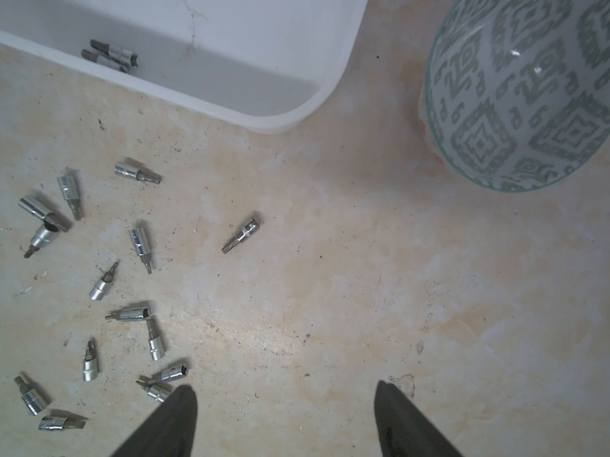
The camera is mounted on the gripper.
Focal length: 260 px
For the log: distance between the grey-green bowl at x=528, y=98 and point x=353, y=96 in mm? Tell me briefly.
123mm or so.

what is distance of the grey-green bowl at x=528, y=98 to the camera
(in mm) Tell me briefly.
202mm or so.

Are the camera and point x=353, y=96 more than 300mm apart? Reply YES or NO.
NO

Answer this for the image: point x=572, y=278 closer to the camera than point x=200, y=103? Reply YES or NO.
NO

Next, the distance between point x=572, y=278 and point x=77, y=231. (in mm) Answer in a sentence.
It comes to 432mm.

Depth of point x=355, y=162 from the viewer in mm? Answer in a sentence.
Its depth is about 216mm.

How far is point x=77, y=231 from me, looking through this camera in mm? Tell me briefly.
207mm from the camera.

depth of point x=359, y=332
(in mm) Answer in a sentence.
It's roughly 232mm from the lens.

